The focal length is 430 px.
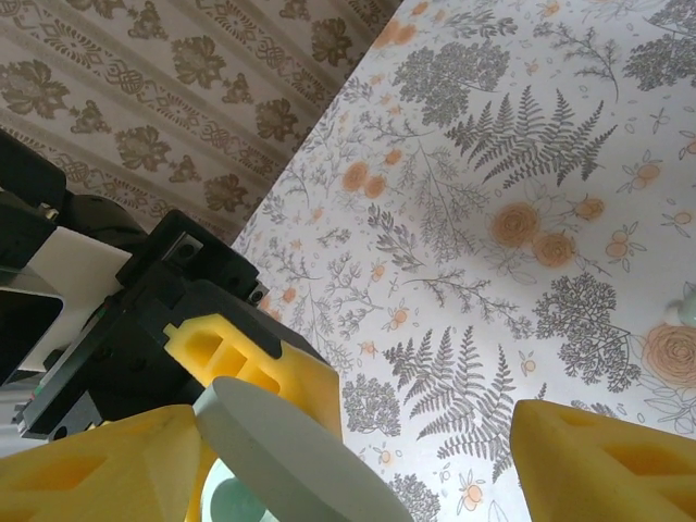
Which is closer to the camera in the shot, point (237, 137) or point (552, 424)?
point (552, 424)

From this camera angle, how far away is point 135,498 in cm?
6.7

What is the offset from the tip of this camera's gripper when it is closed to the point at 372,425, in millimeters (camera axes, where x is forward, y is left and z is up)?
(285, -18, -112)

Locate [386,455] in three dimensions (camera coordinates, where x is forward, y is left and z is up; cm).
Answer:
(35.9, -3.0, -16.5)

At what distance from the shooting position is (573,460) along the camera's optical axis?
6.9 cm

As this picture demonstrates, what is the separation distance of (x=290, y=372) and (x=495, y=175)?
1.042 ft

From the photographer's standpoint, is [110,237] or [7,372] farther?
[110,237]

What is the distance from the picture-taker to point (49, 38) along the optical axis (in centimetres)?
48.0

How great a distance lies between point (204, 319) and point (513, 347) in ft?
0.841

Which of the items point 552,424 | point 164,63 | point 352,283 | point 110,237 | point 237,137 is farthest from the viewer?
point 237,137

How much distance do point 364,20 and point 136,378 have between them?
0.641 metres

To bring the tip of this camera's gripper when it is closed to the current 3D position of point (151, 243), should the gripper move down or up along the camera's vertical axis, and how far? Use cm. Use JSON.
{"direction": "up", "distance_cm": 4.2}

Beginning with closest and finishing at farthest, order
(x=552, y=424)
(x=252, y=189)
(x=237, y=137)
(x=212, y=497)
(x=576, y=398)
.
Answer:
(x=552, y=424) → (x=212, y=497) → (x=576, y=398) → (x=237, y=137) → (x=252, y=189)

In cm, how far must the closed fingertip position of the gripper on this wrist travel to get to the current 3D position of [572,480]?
4.3

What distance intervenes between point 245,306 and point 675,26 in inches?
15.40

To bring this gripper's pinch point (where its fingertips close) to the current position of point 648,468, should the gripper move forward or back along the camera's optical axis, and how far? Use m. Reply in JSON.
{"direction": "back", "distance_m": 0.022}

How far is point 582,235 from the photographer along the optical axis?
31.7 cm

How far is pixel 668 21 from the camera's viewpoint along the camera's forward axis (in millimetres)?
330

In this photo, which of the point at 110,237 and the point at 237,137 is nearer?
the point at 110,237

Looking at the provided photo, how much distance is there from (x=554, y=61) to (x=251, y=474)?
42.9 centimetres

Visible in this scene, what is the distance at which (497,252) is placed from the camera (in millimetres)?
357

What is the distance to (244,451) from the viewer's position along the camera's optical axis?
0.282ft

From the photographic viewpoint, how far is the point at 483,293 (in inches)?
13.89

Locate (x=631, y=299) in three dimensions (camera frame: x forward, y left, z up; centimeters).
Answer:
(28.1, -18.7, -2.6)

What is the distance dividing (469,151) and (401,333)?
0.187 m

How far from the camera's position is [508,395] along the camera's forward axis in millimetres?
312

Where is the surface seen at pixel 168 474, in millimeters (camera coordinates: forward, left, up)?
(79, 34, -40)
